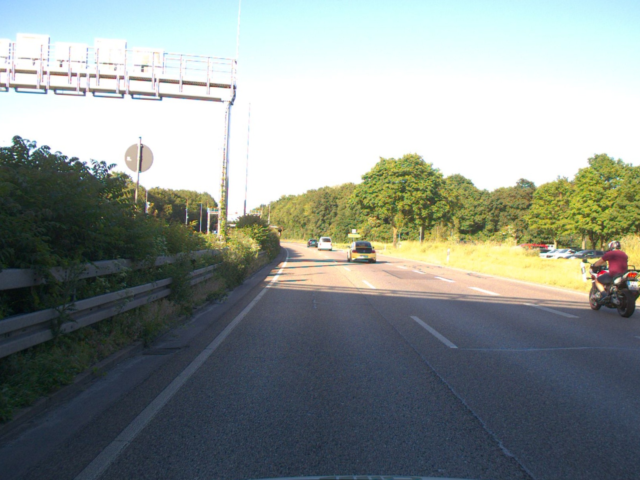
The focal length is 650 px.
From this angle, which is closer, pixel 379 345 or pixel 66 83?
pixel 379 345

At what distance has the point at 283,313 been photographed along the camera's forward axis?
13219 mm

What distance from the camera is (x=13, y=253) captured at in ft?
21.4

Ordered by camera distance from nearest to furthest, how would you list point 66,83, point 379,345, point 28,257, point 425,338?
1. point 28,257
2. point 379,345
3. point 425,338
4. point 66,83

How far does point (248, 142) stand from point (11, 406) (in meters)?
39.1

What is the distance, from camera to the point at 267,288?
19727 mm

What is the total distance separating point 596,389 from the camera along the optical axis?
6.73m

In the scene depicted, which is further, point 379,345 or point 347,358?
point 379,345

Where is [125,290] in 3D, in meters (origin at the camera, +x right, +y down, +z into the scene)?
(-2.75, 0.68, 9.25)

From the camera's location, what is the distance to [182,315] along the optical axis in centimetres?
1221

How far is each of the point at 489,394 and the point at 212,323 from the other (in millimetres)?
6229

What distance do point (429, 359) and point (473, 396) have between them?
1.95 m

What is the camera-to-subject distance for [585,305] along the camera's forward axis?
16.2m

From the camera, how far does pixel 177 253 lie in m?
13.9

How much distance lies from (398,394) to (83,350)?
364 centimetres

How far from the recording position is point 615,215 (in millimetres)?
73096

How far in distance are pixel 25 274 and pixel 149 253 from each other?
4.96 m

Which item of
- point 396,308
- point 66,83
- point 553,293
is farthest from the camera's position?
point 66,83

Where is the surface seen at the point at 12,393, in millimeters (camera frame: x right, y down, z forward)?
(-2453, 1169, 5230)

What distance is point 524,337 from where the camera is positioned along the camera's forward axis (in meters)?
10.3

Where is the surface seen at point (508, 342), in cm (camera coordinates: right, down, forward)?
(288, 149, 981)

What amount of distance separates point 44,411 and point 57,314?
48.2 inches

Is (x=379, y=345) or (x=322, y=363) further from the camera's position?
(x=379, y=345)
